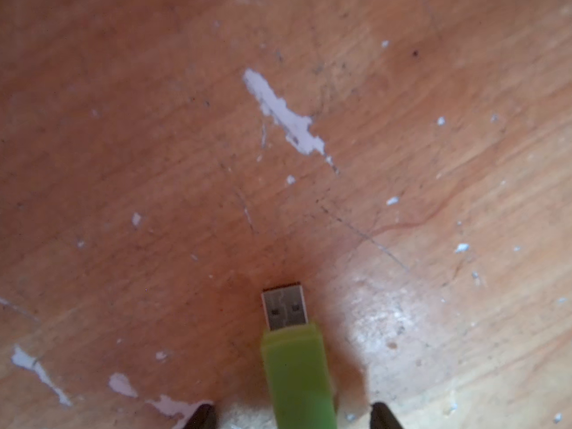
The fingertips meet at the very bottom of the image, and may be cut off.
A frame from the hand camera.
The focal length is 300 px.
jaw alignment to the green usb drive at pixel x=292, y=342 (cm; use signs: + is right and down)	(0.0, -2.8)
